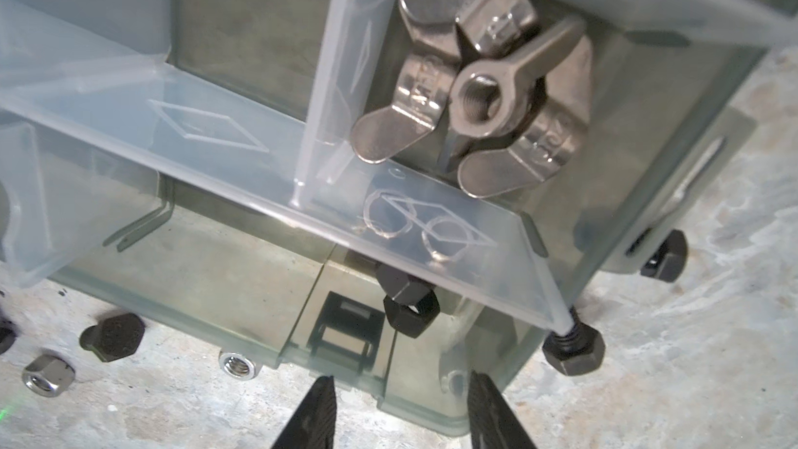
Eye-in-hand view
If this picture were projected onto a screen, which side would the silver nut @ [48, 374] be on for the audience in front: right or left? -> Left
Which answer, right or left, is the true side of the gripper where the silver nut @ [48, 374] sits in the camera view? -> Left
